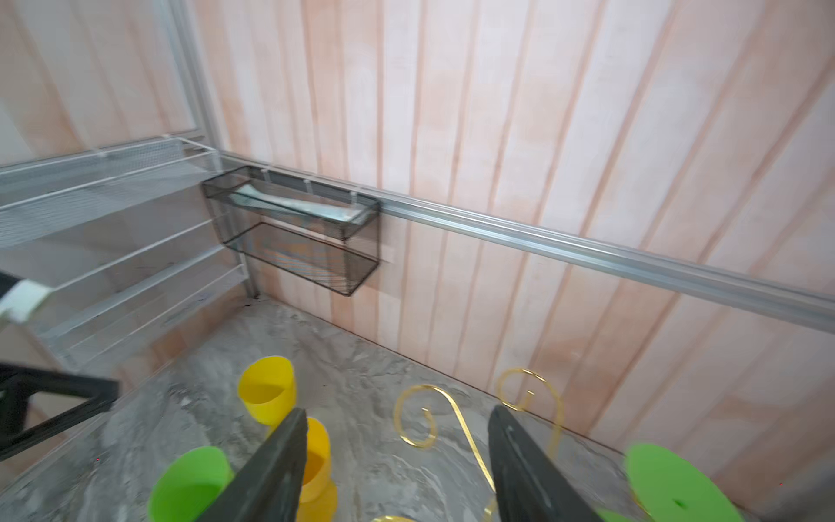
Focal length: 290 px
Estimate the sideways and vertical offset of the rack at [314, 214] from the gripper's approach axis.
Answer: 130 millimeters left, then 70 millimeters down
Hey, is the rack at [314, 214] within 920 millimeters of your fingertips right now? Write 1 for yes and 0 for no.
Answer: 1
